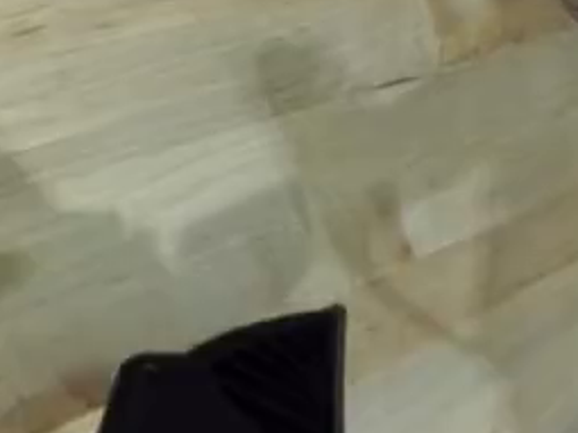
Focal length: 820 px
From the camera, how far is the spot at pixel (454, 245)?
It's roughly 17.4 inches from the lens.
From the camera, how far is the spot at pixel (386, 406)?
It's roughly 16.6 inches from the lens.
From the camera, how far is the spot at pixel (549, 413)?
It's roughly 19.5 inches from the lens.
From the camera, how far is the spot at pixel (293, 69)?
It's roughly 14.9 inches from the lens.
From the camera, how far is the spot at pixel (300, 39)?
It's roughly 14.9 inches from the lens.
